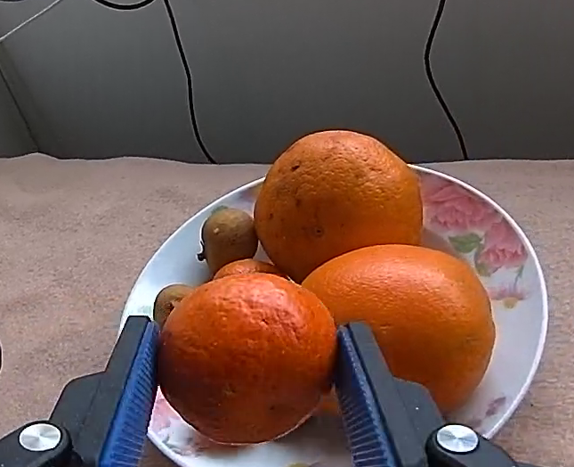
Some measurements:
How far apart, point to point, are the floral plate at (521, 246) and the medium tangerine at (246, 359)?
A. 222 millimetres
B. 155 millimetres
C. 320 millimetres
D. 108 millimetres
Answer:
B
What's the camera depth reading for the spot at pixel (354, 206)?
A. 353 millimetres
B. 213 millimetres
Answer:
B
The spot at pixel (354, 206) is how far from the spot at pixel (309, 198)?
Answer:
19 millimetres
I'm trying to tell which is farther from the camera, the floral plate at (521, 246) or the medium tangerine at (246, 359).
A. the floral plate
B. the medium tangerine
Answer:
A
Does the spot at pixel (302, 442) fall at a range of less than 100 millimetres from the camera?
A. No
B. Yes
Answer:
A
